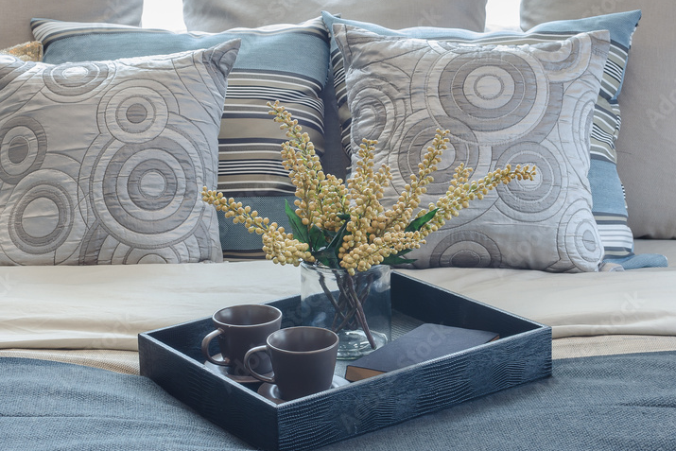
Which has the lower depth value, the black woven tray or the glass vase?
The black woven tray is closer.
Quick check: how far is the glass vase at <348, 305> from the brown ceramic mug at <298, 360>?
Looks like 0.5 feet.
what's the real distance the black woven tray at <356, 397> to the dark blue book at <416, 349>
Roughly 0.4 feet.
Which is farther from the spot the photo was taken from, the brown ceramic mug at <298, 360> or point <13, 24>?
My answer is point <13, 24>.
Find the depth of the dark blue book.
It's about 3.7 feet away.
